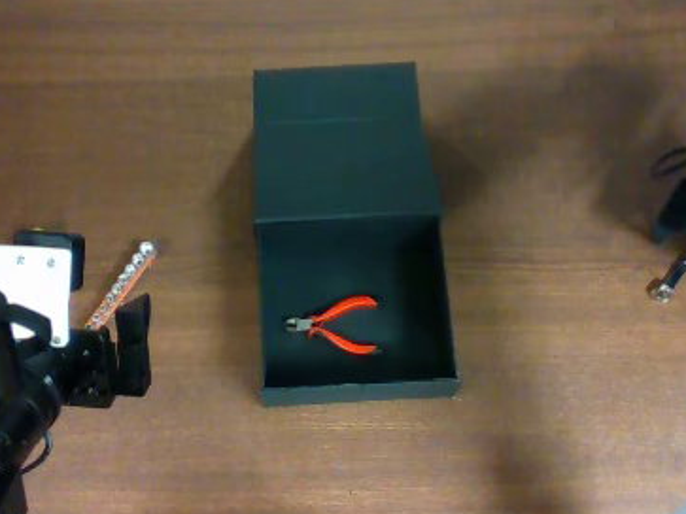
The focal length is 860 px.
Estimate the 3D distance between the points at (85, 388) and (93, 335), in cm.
4.6
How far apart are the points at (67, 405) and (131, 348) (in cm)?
6.3
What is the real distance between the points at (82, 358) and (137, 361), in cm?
4.0
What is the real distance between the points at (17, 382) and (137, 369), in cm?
11.6
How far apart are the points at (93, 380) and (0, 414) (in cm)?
9.1
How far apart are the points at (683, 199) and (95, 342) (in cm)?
62.9
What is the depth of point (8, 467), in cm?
49.2
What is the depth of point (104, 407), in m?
0.62
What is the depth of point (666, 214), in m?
0.90
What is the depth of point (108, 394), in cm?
61.4
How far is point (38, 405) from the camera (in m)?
0.56
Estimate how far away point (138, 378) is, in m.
0.63
